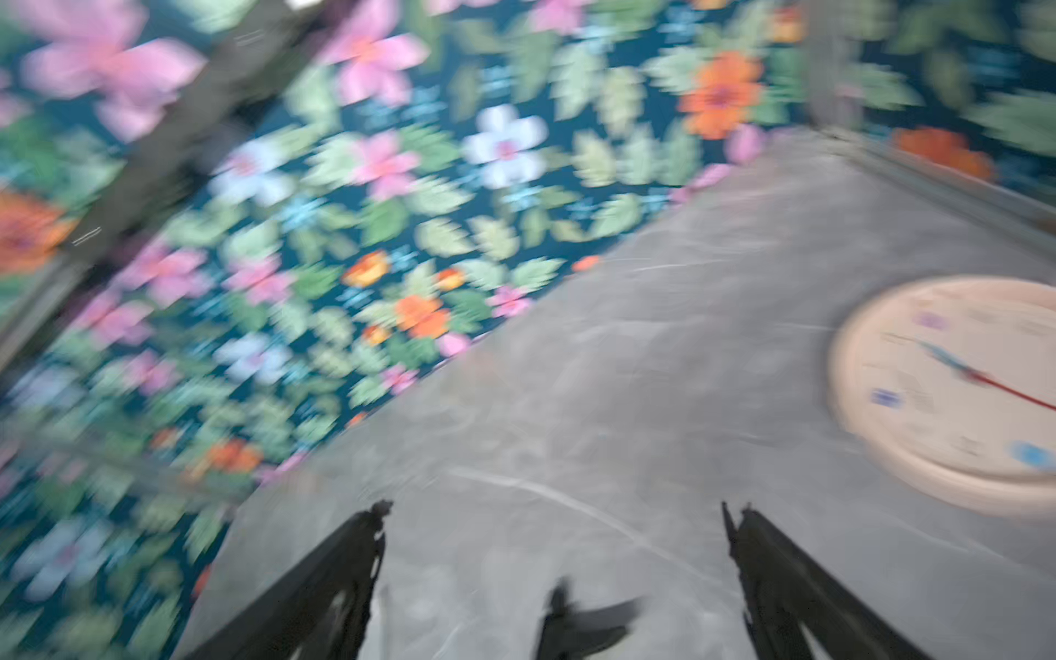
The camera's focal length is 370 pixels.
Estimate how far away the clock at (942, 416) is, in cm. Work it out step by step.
Physical size ≈ 12.7 cm
Opposite edges: (942, 278), (942, 499)
Size in the image = 499 - 278 = 221 px
Depth = focal length · physical size / size in the image = 370 · 12.7 / 221 = 21.3 cm
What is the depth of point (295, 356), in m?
0.57
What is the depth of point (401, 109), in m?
0.39
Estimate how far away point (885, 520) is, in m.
0.22
